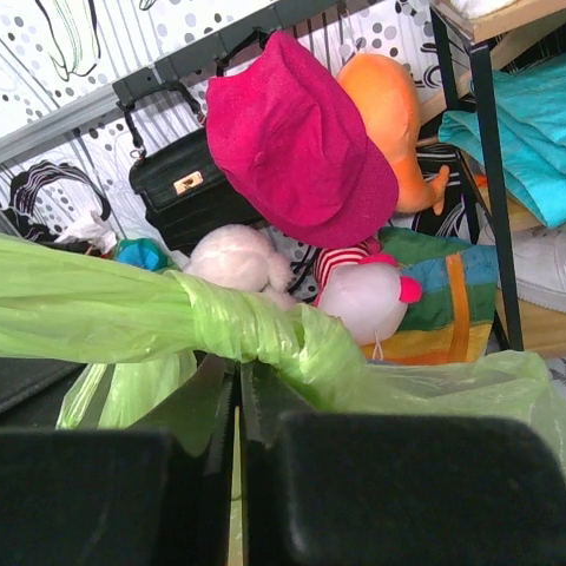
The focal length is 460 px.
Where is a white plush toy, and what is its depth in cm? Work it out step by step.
Pixel: (235, 258)
Opposite edges: (199, 243), (292, 277)
Apparent size = sqrt((292 - 199)^2 + (277 - 243)^2) = 99 px
Actual size: about 13.8 cm
Distance = focal length * actual size / apparent size = 460 * 13.8 / 99 = 64.1 cm
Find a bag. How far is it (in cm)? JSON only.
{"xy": [190, 199], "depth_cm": 61.8}
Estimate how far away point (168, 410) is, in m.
0.09
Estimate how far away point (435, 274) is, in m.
0.58
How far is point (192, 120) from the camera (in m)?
0.63
